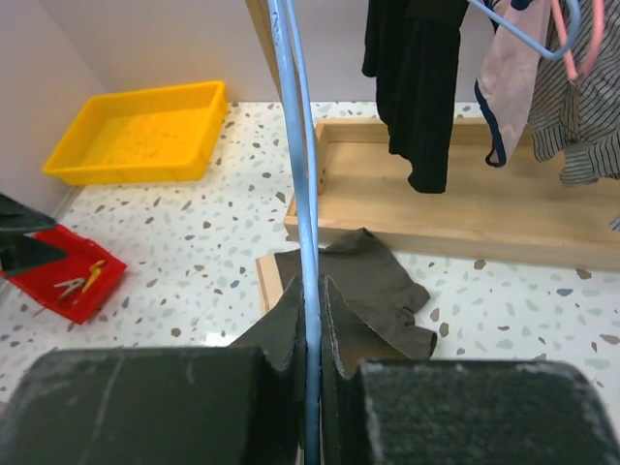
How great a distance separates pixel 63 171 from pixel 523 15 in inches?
34.36

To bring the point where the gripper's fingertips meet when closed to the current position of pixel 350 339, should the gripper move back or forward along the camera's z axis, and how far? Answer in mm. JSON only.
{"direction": "back", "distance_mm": 62}

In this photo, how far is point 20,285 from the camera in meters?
0.633

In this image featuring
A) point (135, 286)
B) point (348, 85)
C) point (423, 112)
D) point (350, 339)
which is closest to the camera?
point (350, 339)

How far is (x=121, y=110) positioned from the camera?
94.0 centimetres

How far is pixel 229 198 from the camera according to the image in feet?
2.390

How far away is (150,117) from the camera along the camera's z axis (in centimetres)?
92.4

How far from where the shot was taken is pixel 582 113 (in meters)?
0.419

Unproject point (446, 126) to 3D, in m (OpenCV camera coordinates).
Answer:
(0.130, -0.113, 0.383)

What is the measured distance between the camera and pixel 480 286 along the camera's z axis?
534 mm

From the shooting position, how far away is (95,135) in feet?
3.051

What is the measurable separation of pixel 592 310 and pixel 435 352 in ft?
0.679

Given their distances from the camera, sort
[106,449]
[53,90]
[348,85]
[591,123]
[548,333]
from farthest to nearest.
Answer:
[53,90], [348,85], [548,333], [591,123], [106,449]

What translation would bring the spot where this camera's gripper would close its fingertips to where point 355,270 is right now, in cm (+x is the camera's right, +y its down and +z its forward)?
(5.8, 3.1, 43.1)

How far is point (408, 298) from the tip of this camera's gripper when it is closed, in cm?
40.5

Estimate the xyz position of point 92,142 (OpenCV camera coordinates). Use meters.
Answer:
(-0.550, -0.233, 0.921)

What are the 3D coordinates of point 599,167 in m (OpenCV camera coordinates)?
(0.339, -0.086, 0.453)

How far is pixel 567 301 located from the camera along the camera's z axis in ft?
1.631

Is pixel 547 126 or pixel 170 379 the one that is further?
pixel 547 126

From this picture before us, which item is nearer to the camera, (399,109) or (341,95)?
(399,109)

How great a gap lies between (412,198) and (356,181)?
0.102 meters

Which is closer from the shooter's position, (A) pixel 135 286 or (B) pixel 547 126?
(B) pixel 547 126

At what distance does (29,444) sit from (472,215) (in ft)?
2.034

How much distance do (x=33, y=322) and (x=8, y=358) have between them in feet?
0.220

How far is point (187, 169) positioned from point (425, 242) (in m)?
0.470

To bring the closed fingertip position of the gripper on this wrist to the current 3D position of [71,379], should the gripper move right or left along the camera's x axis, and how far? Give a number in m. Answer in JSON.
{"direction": "left", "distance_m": 0.020}

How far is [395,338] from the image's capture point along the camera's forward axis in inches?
19.84
